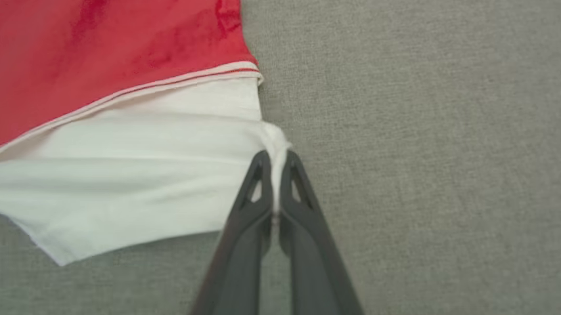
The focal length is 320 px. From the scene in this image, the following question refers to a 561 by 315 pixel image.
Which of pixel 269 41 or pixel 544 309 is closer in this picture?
pixel 544 309

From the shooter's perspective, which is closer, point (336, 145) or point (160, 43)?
point (336, 145)

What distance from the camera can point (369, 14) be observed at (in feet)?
0.656

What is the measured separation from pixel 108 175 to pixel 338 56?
14.2cm

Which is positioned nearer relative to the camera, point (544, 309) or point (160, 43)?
point (544, 309)

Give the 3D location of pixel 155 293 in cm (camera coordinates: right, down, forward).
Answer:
(-6.3, 6.8, 16.3)

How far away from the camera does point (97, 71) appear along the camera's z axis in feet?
0.636

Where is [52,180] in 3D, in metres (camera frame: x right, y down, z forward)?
(-0.112, 0.011, 0.157)

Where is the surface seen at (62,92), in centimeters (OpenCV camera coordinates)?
(-13.2, -3.9, 19.0)

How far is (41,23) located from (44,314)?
0.582ft

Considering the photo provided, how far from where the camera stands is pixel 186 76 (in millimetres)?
188

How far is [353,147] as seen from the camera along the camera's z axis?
175 mm

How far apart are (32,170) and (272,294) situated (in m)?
0.134

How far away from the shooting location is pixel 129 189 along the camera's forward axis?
15.5 centimetres

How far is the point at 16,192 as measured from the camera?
0.526 ft

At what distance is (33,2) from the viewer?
0.216 meters

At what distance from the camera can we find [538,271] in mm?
150

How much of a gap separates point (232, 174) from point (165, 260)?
0.063 meters

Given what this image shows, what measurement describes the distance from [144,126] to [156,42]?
65 mm

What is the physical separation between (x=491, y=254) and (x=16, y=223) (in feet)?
0.781

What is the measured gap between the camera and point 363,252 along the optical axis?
160 mm
